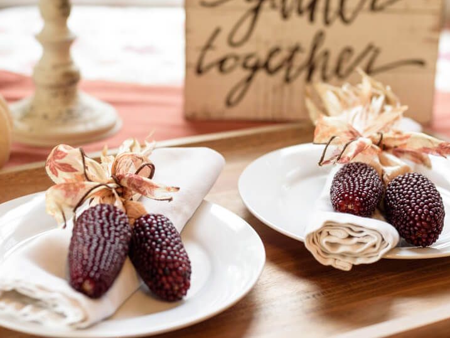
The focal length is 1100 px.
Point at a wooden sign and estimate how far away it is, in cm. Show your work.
Position in the image: (309, 25)
Edges: (186, 42), (442, 8)
Apparent size = sqrt((442 - 186)^2 + (42 - 8)^2) = 258 px
Actual size ≈ 24.6 cm
Depth = focal length * actual size / apparent size = 1100 * 24.6 / 258 = 104.9 cm
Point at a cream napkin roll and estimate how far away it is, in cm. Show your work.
Position in the image: (48, 253)
Edges: (5, 315), (221, 159)
Apparent size = sqrt((221 - 5)^2 + (315 - 159)^2) = 266 px
Actual size ≈ 17.4 cm
Depth = focal length * actual size / apparent size = 1100 * 17.4 / 266 = 72.0 cm
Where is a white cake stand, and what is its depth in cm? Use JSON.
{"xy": [58, 65], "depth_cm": 102.8}
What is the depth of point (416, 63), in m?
1.057
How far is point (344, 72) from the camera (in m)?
1.061
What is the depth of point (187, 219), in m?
0.800
